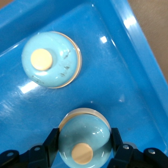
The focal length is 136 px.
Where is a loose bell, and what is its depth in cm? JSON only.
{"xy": [51, 59], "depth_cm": 12.3}
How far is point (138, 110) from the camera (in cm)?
17.1
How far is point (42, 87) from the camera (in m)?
0.17
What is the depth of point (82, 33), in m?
0.16
